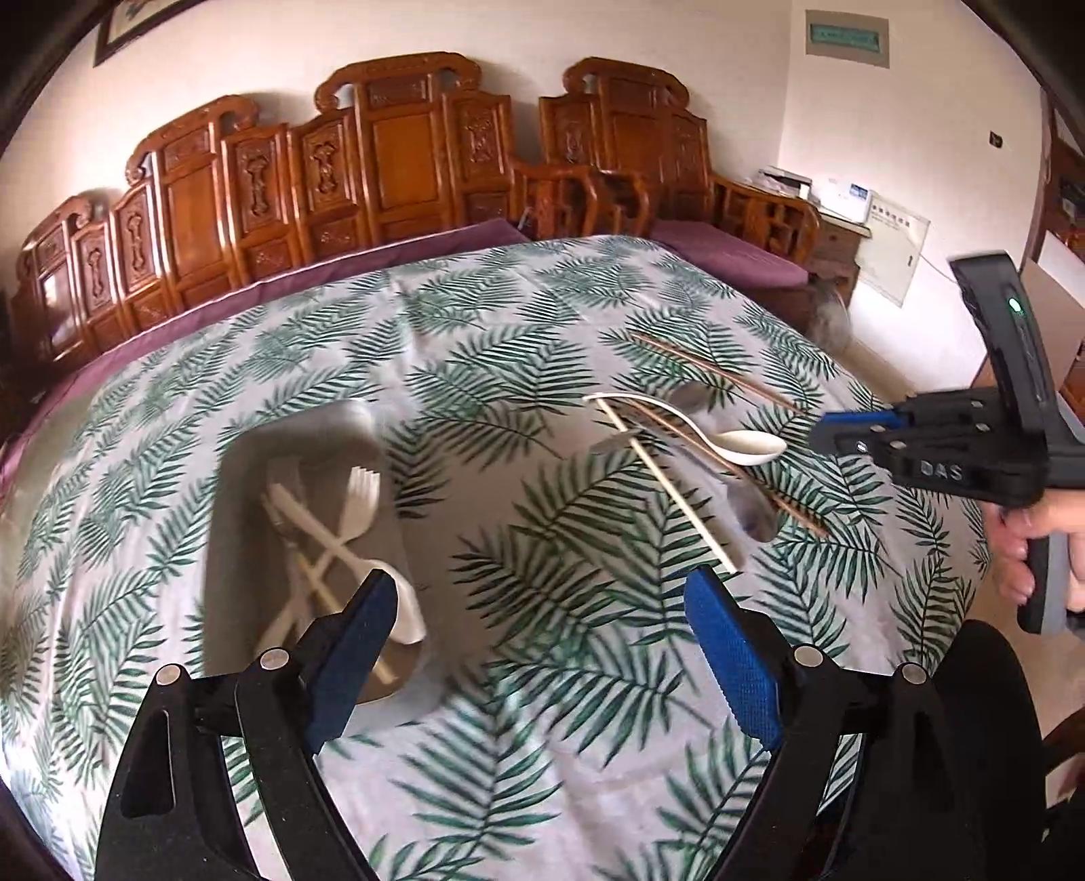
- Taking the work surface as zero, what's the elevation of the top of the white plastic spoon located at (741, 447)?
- 0.02 m
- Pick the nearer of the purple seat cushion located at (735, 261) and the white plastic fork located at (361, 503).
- The white plastic fork
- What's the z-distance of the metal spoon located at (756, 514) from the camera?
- 0.27 m
